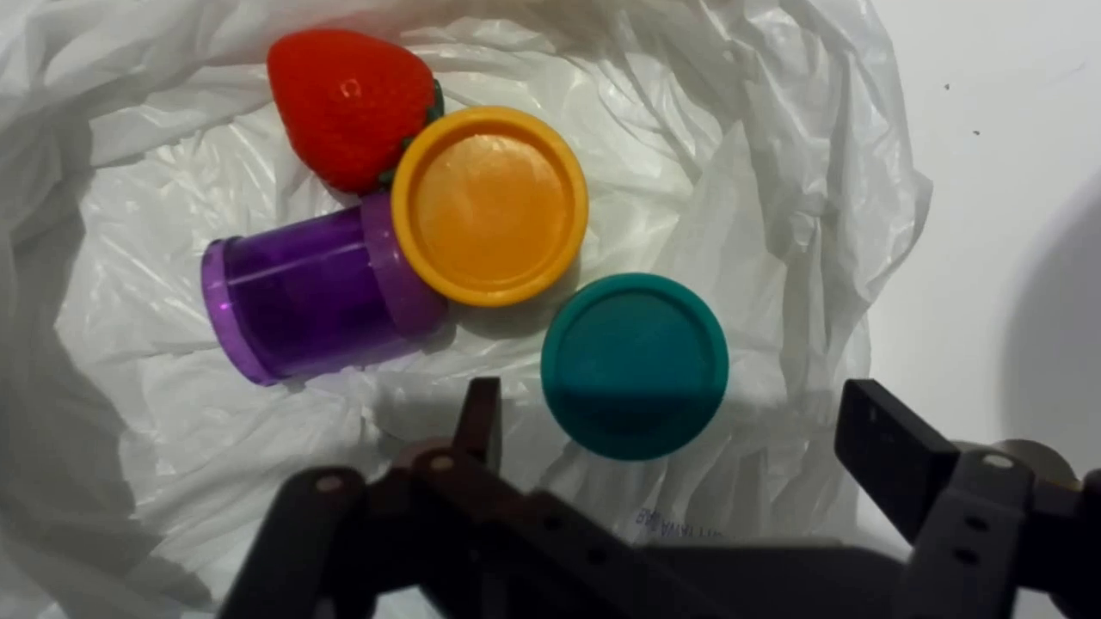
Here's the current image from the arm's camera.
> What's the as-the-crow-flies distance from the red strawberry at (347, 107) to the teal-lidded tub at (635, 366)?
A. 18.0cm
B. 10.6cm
B
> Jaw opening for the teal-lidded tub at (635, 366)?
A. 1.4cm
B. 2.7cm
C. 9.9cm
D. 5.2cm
D
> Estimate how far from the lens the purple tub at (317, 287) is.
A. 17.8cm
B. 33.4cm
A
